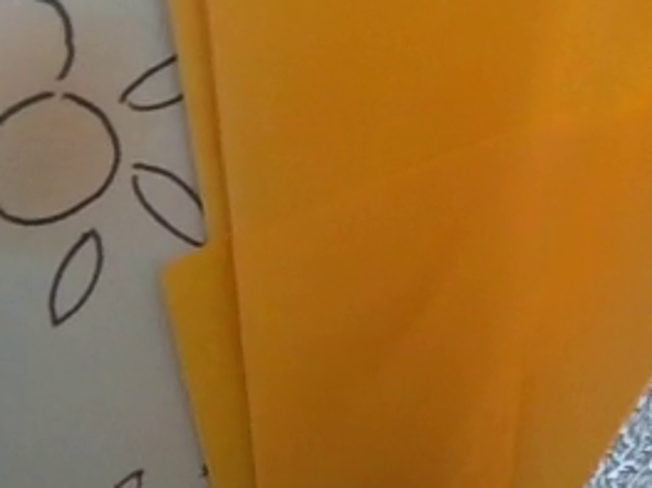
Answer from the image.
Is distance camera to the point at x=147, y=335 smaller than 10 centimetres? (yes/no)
yes

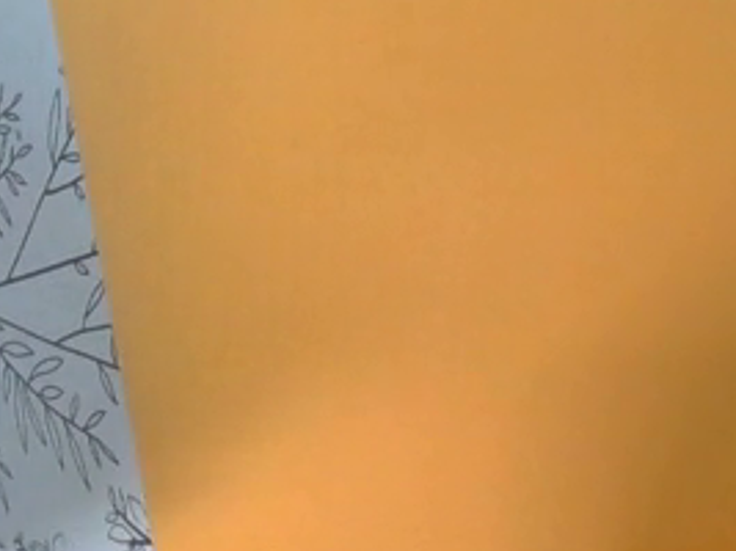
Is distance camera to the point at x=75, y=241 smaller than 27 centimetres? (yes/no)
yes

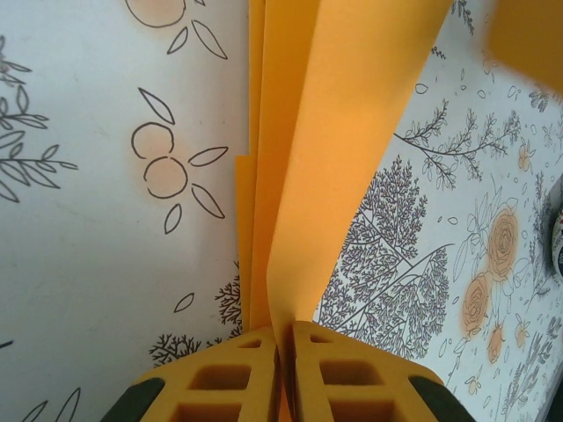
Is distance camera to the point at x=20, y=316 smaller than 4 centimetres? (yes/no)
no

